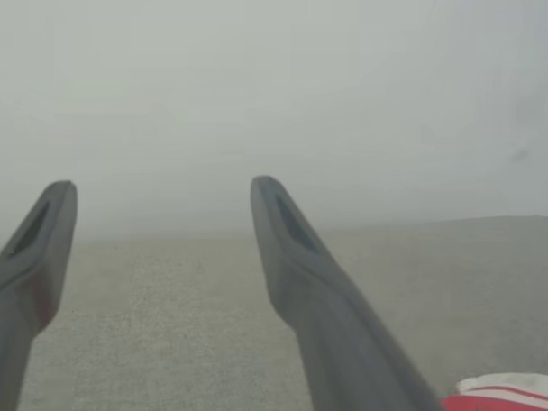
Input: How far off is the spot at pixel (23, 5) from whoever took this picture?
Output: roughly 17.1 inches
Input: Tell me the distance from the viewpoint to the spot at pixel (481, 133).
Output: roughly 30.6 inches
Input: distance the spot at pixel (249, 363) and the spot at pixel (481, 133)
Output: roughly 24.3 inches
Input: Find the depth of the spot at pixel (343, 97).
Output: roughly 25.5 inches
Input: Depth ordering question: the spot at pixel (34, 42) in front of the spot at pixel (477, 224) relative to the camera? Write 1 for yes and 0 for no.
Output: 1
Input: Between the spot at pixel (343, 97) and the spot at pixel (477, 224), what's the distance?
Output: roughly 9.2 inches
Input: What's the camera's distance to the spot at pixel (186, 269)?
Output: roughly 16.0 inches
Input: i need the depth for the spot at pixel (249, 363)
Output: roughly 12.6 inches
